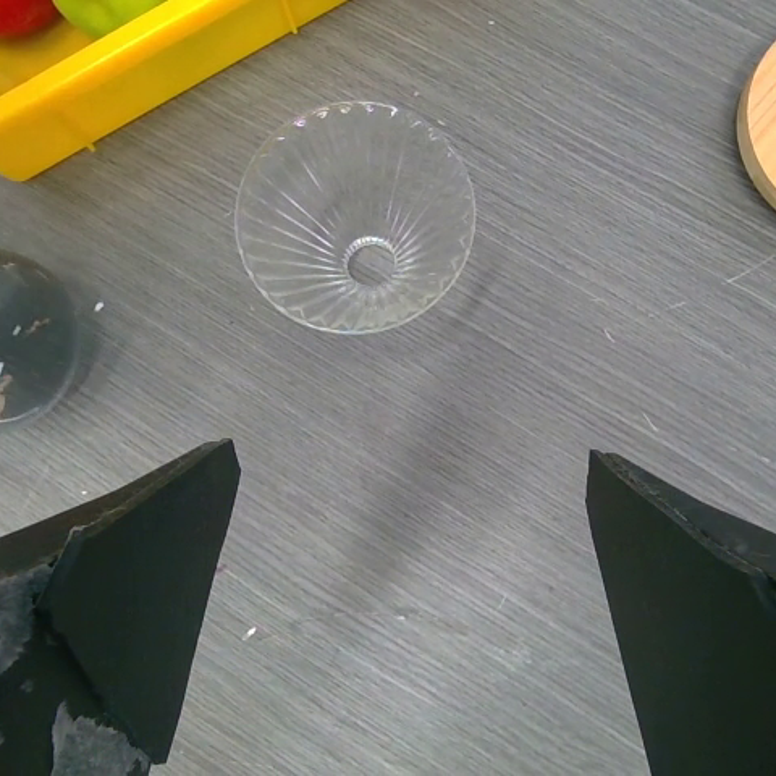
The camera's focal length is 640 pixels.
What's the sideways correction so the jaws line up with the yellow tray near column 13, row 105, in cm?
left by 17.9

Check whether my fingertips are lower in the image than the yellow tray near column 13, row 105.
yes

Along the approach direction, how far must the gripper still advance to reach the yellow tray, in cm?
19.2

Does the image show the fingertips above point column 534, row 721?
yes

